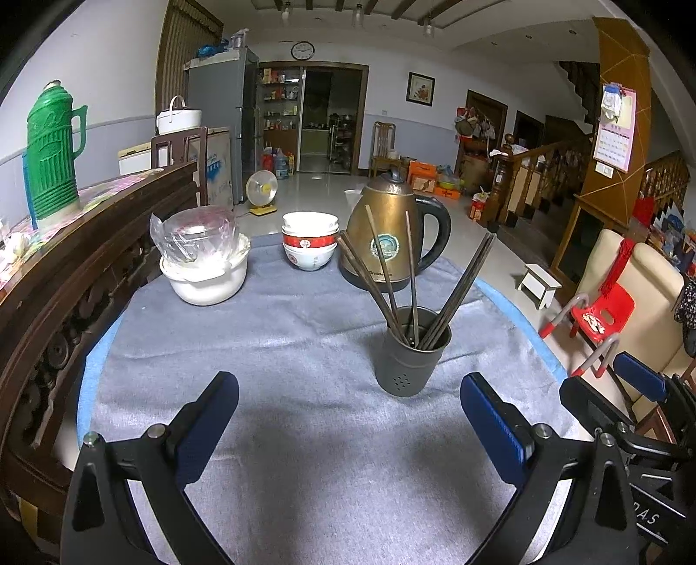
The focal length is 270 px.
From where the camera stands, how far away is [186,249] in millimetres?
345

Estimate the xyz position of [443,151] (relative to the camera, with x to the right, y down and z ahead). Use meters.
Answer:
(1.729, -2.643, 4.045)

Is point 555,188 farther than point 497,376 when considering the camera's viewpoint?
Yes

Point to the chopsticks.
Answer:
(413, 289)

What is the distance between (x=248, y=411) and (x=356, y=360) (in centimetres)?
16.6

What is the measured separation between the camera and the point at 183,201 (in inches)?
27.82

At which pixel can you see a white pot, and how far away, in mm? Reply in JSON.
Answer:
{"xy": [205, 274], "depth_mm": 366}

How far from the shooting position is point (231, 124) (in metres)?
2.069

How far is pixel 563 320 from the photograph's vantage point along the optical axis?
150.5 cm

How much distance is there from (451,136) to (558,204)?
7.923ft

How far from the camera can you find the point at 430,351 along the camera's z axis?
10.90 inches

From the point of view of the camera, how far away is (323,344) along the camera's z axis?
0.392 m

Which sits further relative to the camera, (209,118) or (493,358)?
(209,118)

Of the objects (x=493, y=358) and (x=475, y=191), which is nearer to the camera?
(x=493, y=358)

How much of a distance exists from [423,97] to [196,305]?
4.832 metres

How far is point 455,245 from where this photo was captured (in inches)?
90.45

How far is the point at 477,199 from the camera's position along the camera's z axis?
9.525ft

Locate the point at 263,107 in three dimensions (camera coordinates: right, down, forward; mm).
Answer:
(-1357, -3115, 3375)

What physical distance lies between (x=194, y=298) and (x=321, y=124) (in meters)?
4.726

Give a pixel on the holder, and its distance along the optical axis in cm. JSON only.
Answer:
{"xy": [411, 361], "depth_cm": 28.4}
